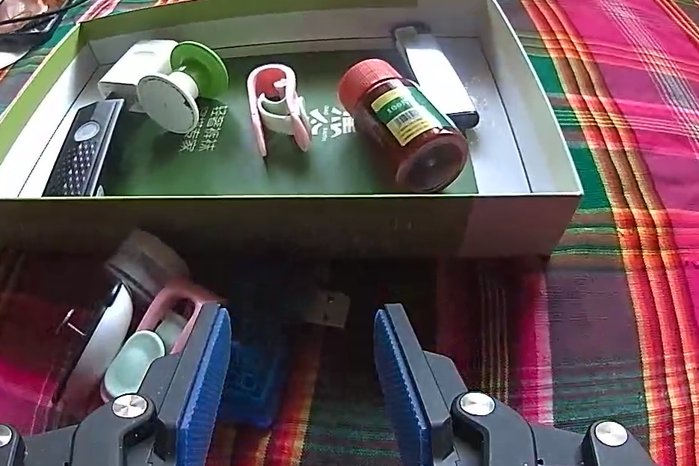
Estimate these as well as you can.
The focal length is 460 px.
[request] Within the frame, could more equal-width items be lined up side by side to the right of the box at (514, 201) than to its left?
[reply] No
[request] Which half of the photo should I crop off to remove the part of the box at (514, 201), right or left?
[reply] Right
